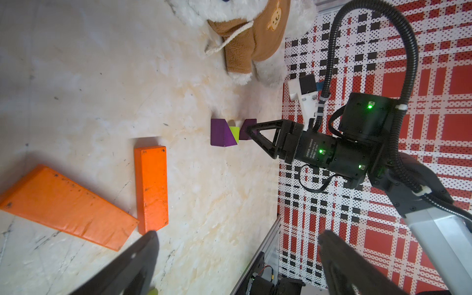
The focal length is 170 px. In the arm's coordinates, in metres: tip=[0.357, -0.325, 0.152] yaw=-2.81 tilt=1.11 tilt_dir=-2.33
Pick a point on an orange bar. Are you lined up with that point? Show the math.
Orange bar: at (46, 199)
Spot straight below the gripper: (115, 198)
Gap right in the image ≈ -0.048 m
Gap up in the image ≈ 0.015 m
Image right, in the arm's axes = (cos(yaw), sin(yaw)) = (cos(-2.81), sin(-2.81)) = (-0.946, -0.326)
Image up, in the arm's axes = (-sin(yaw), cos(yaw)) = (0.326, -0.946)
Move = gap right × image right + gap up × image up = -0.048 × (-0.946, -0.326) + 0.015 × (0.326, -0.946) = (0.050, 0.001) m
Target = tip + move = (0.357, -0.325) + (0.050, 0.001) = (0.407, -0.324) m
Distance to move = √(0.050² + 0.001²) = 0.050 m
Lined up (within 0.02 m)? 0.050 ≥ 0.02, so no
